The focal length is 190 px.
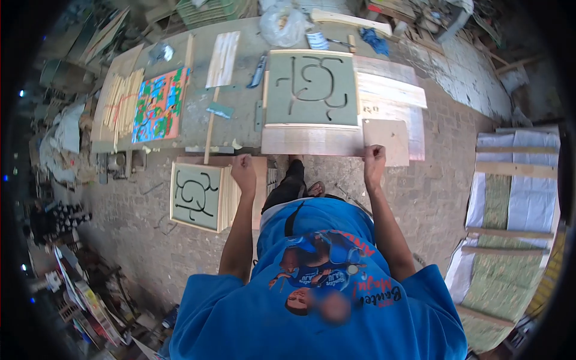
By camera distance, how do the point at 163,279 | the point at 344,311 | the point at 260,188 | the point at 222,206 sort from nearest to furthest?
1. the point at 344,311
2. the point at 222,206
3. the point at 260,188
4. the point at 163,279

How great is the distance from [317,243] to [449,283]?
2137 mm

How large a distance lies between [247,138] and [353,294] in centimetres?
53.1

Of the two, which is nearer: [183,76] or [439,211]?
[183,76]

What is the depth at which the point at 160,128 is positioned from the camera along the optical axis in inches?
21.82

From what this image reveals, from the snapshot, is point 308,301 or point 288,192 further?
point 288,192

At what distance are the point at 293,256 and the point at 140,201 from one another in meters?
1.799

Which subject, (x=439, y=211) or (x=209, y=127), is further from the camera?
(x=439, y=211)

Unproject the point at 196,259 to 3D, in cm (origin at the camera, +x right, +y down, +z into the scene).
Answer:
(-84.0, 70.2, 135.0)

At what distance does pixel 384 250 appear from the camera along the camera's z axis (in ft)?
1.285

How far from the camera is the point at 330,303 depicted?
7.24 inches

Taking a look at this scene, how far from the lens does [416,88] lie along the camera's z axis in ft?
1.710

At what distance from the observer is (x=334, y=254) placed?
266 millimetres

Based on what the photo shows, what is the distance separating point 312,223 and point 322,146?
11.07 inches

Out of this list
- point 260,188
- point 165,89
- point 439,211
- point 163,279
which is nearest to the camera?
point 165,89

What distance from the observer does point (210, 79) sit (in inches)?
21.88

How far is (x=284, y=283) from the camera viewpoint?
225 millimetres

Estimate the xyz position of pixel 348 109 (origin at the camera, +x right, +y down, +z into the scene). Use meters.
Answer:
(0.181, -0.225, 0.548)

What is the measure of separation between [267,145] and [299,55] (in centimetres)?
34.3

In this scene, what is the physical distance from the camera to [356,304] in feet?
0.573

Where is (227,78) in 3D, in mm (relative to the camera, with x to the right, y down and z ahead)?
(-229, -360, 558)

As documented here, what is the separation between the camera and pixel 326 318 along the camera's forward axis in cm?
16.0

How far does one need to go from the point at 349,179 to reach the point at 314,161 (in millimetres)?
297
